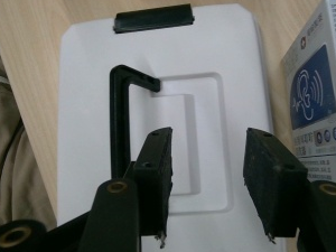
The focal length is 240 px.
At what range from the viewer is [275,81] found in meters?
0.216

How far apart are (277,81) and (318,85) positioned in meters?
0.070

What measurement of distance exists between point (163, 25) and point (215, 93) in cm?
7.4

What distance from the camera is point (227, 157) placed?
0.621 ft

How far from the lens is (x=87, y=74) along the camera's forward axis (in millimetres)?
215

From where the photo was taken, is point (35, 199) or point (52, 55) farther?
point (35, 199)

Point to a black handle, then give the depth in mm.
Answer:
(120,112), 162 mm

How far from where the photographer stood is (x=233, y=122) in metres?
0.191

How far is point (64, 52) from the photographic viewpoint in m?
0.221

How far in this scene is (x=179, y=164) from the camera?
0.634 feet

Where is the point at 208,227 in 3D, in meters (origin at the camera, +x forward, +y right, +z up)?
(0.182, 0.031, -0.077)

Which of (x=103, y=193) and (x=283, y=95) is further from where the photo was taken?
(x=283, y=95)

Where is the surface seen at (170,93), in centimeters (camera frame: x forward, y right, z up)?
(20.4, 0.3, 2.7)

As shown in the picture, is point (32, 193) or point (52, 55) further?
point (32, 193)

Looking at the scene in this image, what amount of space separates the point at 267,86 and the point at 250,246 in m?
0.124

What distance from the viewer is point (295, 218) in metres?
0.072

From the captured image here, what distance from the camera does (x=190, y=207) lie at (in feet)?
0.614

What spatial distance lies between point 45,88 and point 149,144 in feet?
0.663
